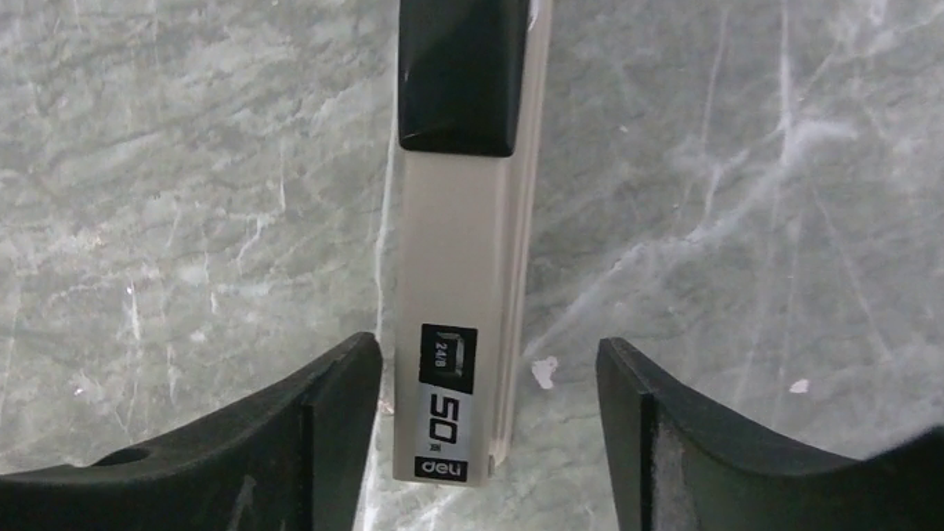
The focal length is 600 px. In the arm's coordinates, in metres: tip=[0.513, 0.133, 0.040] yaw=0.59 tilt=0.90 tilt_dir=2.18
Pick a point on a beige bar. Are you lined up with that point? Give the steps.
Beige bar: pixel (467, 266)
Going straight down, the gripper lands at: (487, 351)
Gap right in the picture ≈ -0.003 m
Gap up in the picture ≈ 0.020 m
Picture right, in the arm's axes = (cos(yaw), sin(yaw)) = (cos(0.59), sin(0.59)) = (0.831, 0.556)
Picture up, in the arm's axes = (-sin(yaw), cos(yaw)) = (-0.556, 0.831)
Move = gap right × picture right + gap up × picture up = -0.003 × (0.831, 0.556) + 0.020 × (-0.556, 0.831) = (-0.014, 0.015) m
Goal = tip + move = (0.513, 0.133) + (-0.014, 0.015) = (0.499, 0.148) m
Distance to move = √((-0.014)² + 0.015²) = 0.021 m
Lined up (within 0.02 m)? 0.021 ≥ 0.02, so no
